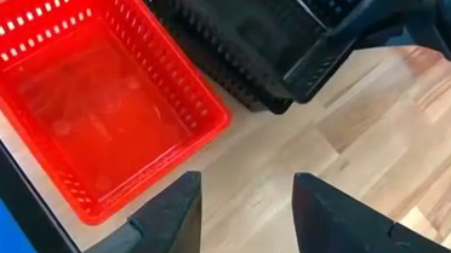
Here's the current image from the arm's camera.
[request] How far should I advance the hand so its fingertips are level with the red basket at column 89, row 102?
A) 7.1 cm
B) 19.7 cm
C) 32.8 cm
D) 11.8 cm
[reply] B
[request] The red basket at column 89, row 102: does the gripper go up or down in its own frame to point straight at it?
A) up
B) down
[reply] B
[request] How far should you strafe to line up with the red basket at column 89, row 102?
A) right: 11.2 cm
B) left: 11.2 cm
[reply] B
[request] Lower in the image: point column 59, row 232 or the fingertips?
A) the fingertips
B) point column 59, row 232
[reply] B
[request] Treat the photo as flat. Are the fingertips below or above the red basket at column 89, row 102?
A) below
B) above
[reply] A
